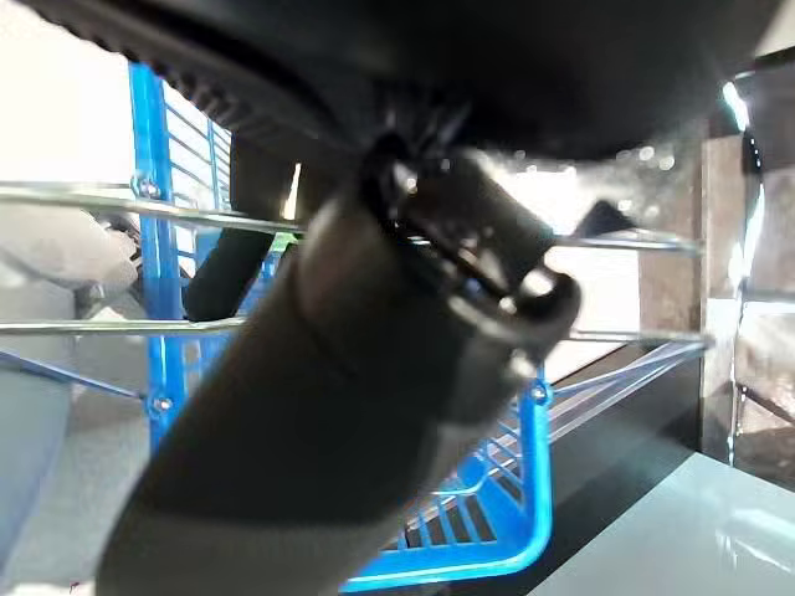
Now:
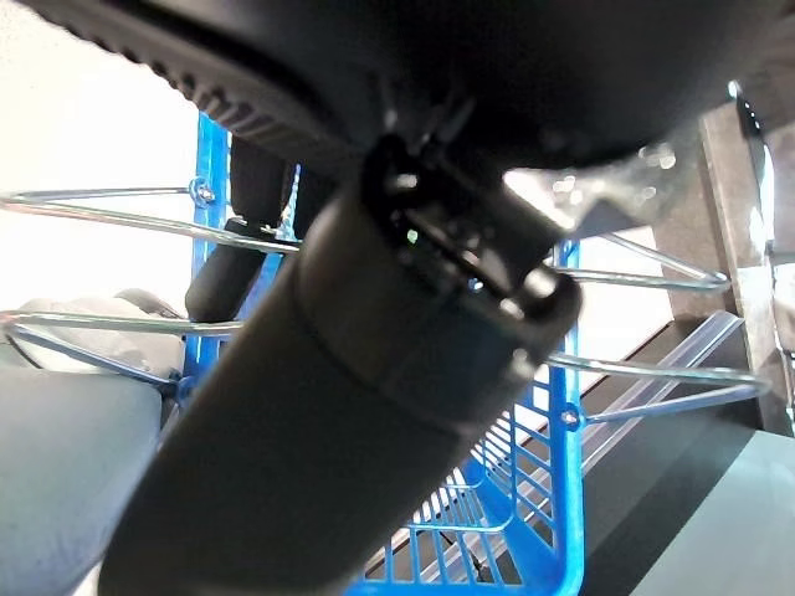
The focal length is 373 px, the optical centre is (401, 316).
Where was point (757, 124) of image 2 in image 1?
[758, 162]
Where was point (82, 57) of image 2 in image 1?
out of view
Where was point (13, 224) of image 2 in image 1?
out of view
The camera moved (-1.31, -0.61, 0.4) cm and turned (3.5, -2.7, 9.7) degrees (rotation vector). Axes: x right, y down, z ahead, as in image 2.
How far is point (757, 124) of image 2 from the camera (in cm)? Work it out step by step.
Match in image 1: (758, 162)
Lens distortion: too large to triangulate
Depth by eye ≈ 82.7 cm
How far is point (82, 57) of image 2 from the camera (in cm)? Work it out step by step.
Match in image 1: out of view, so can't triangulate
Depth by eye ≈ 41.9 cm
